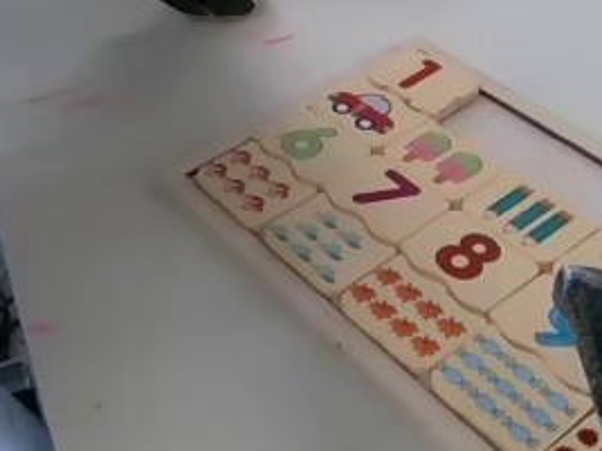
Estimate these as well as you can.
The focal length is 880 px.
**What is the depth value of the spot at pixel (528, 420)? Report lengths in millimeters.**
240 millimeters from the camera.

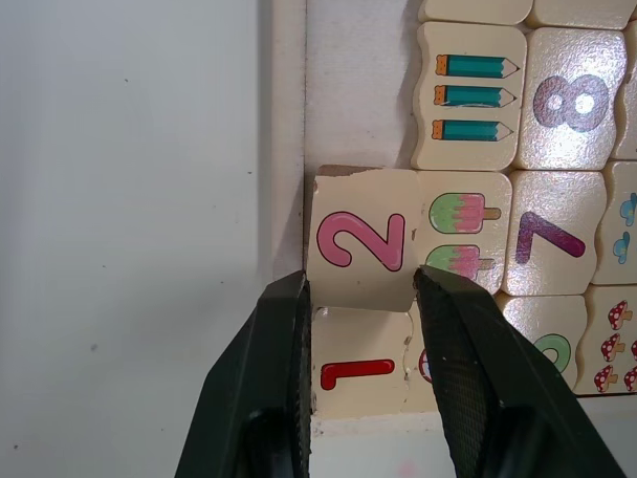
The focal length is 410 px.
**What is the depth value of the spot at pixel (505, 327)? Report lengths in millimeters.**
69 millimeters from the camera.

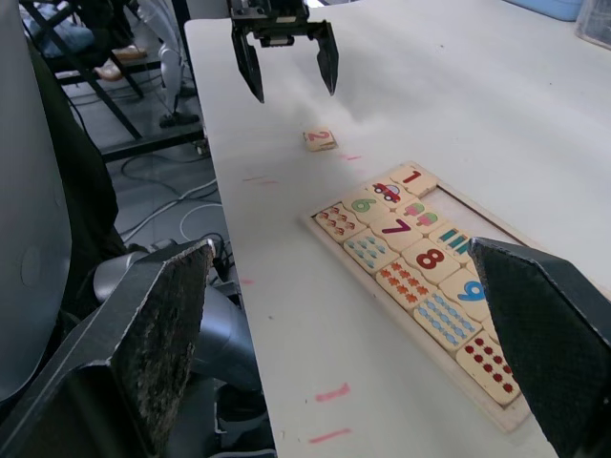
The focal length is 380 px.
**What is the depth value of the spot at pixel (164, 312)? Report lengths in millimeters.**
72 millimeters from the camera.

